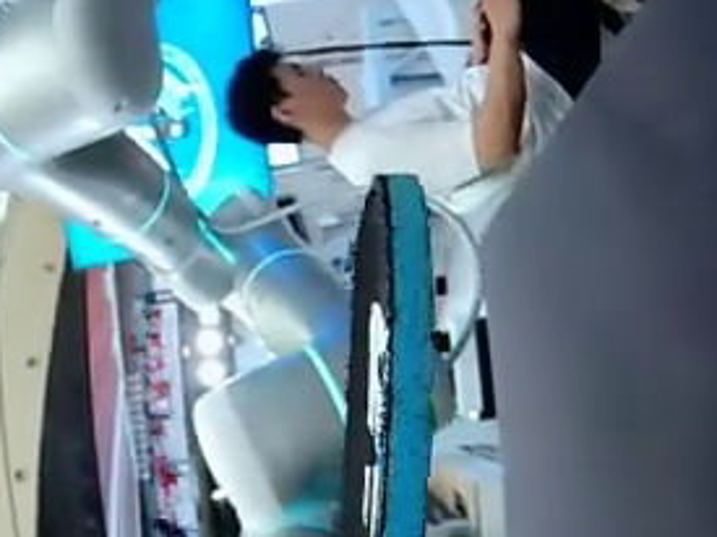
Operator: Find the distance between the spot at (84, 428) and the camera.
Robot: 5.821m
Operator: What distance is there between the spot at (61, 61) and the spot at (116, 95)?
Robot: 0.045m
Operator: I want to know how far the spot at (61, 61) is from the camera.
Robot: 0.295m
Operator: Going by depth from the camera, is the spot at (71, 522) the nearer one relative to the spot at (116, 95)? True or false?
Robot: false
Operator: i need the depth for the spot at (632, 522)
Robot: 0.437m
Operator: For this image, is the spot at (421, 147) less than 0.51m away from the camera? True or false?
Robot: false
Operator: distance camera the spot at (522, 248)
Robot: 0.760m
